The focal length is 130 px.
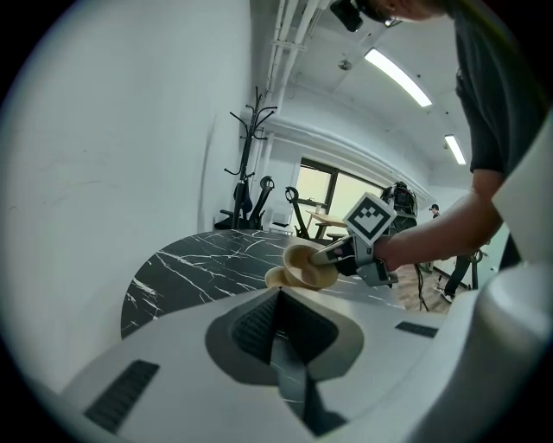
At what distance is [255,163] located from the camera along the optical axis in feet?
6.640

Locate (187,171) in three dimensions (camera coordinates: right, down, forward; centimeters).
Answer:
(-58.1, -32.8, 71.7)

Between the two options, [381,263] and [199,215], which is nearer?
[381,263]

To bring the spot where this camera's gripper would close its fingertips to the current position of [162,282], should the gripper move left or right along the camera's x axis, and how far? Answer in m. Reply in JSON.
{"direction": "left", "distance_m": 0.260}

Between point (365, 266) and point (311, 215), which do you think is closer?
point (365, 266)

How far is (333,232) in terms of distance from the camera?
9.254 feet

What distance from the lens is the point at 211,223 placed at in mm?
1395

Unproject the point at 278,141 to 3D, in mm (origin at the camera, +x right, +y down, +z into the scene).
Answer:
(38, -1489, 2172)

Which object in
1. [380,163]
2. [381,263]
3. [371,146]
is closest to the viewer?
[381,263]

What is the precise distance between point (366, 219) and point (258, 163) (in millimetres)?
2152

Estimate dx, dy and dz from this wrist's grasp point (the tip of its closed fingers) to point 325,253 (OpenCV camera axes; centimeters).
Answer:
(9.0, 0.9, 14.0)

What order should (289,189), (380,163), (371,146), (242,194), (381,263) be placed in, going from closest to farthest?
1. (381,263)
2. (242,194)
3. (289,189)
4. (380,163)
5. (371,146)

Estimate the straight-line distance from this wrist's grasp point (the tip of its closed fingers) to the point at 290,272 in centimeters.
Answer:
14.6

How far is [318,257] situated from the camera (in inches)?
10.47

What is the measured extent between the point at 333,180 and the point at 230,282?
300.0 cm

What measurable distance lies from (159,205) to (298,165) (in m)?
2.294

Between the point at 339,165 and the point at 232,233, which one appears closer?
the point at 232,233

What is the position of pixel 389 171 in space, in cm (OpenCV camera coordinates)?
(241.5, -108.4, 217.4)

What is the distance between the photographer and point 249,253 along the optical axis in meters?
0.453

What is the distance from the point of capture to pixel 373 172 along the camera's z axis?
2453mm

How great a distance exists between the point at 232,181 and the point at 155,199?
159.4cm

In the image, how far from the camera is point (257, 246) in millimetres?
533

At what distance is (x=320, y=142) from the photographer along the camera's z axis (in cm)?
194.6

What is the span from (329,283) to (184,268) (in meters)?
0.353

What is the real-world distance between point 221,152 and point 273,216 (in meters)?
1.421

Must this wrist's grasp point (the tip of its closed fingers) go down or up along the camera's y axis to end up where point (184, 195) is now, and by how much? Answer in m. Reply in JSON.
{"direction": "up", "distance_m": 0.233}

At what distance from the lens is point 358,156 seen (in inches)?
79.63
